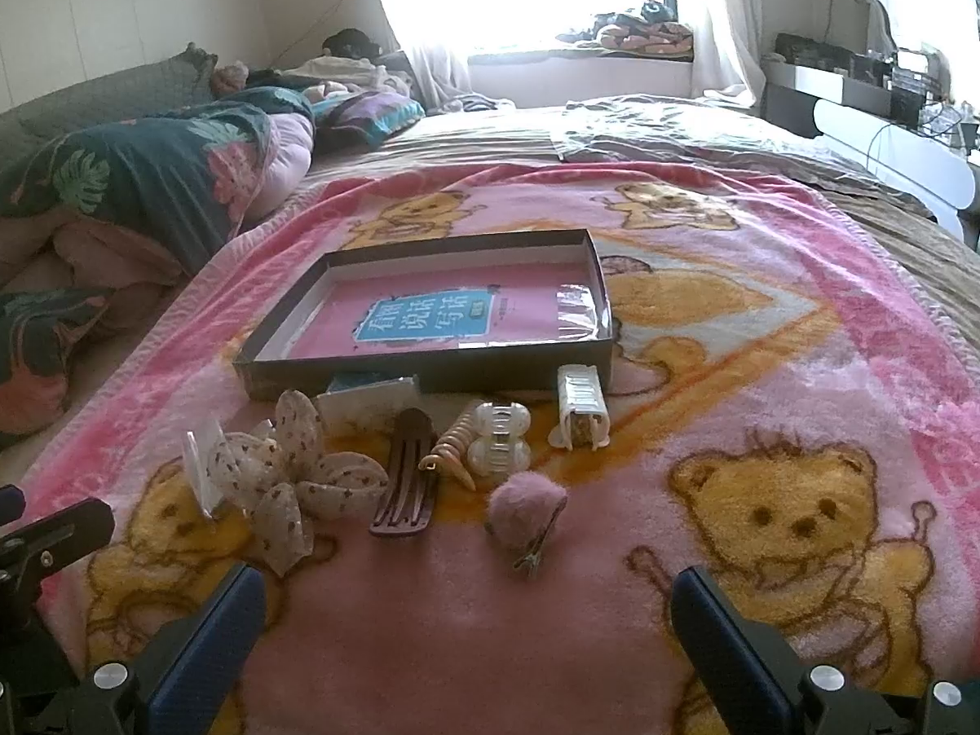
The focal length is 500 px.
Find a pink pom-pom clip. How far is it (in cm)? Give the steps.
Position in the image: (525, 511)
Edges: (504, 552), (540, 474)
Apparent span = √((540 − 504)² + (552 − 474)²) = 86 px
Physical span ≈ 4.3 cm
Depth = focal length × physical span / apparent span = 500 × 4.3 / 86 = 25.0 cm
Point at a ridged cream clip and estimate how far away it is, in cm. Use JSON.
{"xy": [578, 402], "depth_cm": 28.7}
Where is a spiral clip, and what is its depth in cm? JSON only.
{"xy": [452, 446], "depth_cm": 29.9}
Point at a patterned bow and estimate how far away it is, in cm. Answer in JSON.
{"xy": [289, 480], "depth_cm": 28.6}
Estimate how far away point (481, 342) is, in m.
0.415
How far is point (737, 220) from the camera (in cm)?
56.1
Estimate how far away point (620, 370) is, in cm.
37.0
